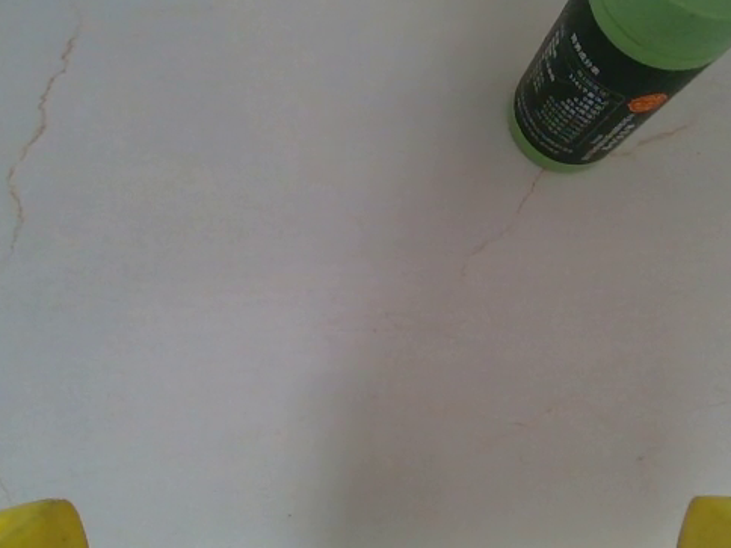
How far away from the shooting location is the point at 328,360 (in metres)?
0.234

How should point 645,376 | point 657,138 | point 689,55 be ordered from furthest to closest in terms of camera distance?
point 657,138 > point 645,376 > point 689,55

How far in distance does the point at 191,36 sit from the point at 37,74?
65 millimetres

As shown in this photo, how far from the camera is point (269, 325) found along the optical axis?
235 mm

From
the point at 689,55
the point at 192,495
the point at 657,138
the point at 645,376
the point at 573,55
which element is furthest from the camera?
the point at 657,138

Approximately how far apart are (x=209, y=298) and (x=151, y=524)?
0.088 meters

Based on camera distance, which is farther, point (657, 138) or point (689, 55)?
point (657, 138)

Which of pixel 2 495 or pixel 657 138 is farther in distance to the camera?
pixel 657 138

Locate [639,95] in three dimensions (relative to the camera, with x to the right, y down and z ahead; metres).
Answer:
(0.088, -0.057, 0.192)

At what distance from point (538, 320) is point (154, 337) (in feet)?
0.506

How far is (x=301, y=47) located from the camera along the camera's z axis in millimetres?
261

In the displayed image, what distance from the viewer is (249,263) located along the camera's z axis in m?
0.240

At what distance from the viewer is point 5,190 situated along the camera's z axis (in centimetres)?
23.9

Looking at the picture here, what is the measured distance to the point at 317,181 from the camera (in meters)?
0.249

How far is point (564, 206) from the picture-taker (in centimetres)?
25.5

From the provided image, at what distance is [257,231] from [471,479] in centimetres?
13.1

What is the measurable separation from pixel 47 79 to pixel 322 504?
206mm

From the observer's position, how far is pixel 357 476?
226 millimetres

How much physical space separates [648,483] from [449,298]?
11.0cm

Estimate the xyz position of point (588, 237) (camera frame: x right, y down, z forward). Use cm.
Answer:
(9.5, -1.5, 25.3)

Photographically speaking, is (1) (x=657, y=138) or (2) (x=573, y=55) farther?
(1) (x=657, y=138)

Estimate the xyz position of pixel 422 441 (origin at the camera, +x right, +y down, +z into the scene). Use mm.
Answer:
(22, 66, 230)

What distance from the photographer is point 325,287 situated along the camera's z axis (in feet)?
0.788
